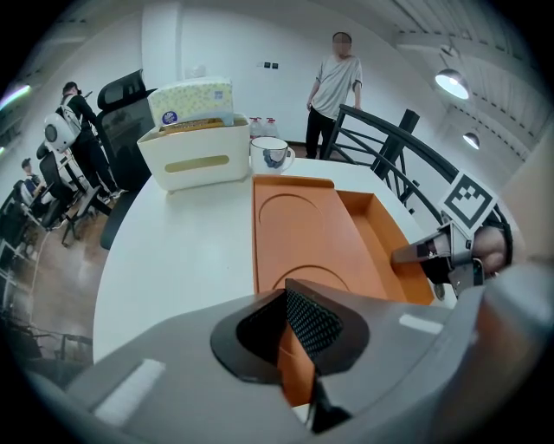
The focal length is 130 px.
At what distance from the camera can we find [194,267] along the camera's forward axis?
0.169m

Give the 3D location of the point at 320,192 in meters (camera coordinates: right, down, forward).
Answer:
(0.065, -0.042, 0.198)

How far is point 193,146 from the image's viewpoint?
18.3 cm

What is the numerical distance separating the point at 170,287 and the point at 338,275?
22.3 cm

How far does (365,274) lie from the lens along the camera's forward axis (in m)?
0.124

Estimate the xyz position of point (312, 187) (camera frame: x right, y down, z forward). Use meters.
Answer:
(0.054, -0.051, 0.201)

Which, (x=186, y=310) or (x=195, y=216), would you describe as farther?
(x=195, y=216)

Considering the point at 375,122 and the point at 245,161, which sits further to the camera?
the point at 375,122

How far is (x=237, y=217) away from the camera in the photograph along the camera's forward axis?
0.237 m

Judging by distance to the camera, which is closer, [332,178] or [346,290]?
[346,290]

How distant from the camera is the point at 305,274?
0.117 m

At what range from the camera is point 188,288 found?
150 millimetres

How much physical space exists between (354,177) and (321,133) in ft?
5.143

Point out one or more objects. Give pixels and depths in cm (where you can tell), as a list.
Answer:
- lid (304, 235): 14.5 cm
- person (336, 83)

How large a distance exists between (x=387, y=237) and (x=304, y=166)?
11.96 inches

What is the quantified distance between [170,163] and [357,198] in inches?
14.93

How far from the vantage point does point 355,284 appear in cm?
11.6

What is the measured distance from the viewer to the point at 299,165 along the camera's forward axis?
1.285 ft
